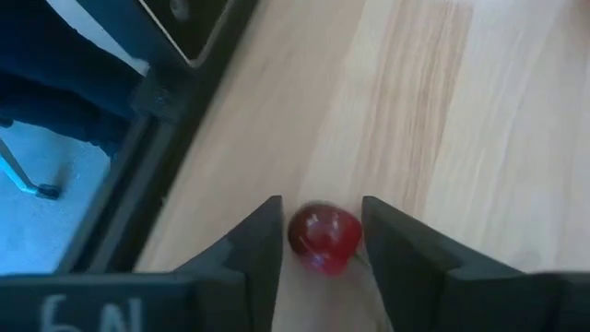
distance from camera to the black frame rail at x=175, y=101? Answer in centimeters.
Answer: 12.4
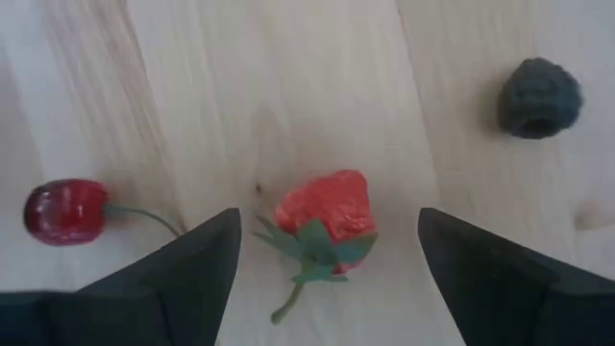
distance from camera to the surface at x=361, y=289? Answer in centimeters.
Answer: 11.8
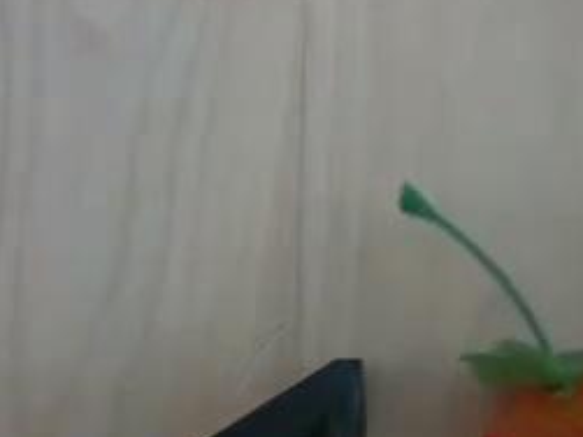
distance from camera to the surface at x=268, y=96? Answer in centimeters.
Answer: 10.6
